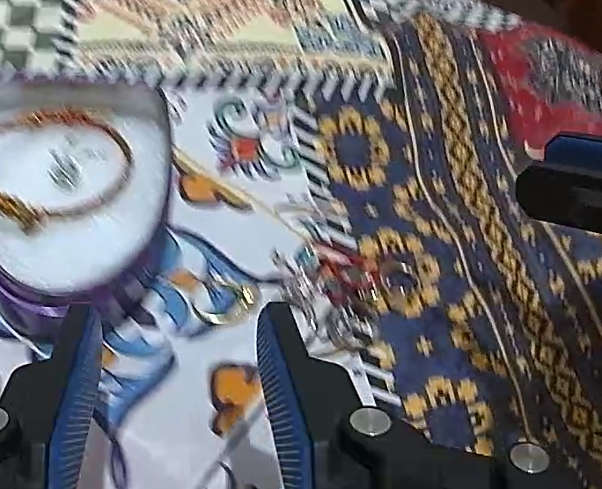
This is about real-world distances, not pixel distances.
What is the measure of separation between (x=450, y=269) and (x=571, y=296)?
0.252ft

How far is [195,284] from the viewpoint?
19.8 centimetres

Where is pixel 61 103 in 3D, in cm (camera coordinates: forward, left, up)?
(19.2, 9.3, 5.5)

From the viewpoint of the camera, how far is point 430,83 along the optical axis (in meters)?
0.302

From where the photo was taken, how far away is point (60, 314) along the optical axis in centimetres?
15.1

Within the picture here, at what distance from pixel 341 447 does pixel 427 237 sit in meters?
0.185

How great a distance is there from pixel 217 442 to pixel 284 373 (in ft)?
0.243

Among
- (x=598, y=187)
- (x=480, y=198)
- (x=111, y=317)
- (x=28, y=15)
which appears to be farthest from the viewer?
(x=480, y=198)

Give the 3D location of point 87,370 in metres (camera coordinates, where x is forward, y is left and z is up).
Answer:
(0.100, 0.041, -0.026)

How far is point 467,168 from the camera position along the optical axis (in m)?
0.301

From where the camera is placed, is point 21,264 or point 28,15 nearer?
point 21,264

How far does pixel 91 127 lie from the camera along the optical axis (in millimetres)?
197

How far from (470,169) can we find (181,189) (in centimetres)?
17.0

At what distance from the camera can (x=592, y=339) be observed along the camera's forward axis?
247 millimetres

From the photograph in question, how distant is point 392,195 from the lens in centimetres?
26.9

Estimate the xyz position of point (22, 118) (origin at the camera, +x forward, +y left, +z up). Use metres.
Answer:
(0.182, 0.105, 0.047)

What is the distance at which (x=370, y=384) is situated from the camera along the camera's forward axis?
0.658 feet

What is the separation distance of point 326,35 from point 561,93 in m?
0.179

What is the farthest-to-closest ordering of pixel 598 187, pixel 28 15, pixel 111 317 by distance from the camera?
pixel 28 15, pixel 111 317, pixel 598 187

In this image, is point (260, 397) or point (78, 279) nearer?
point (78, 279)

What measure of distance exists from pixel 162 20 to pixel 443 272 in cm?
18.4

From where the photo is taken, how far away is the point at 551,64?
0.358 metres

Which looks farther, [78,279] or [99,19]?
[99,19]
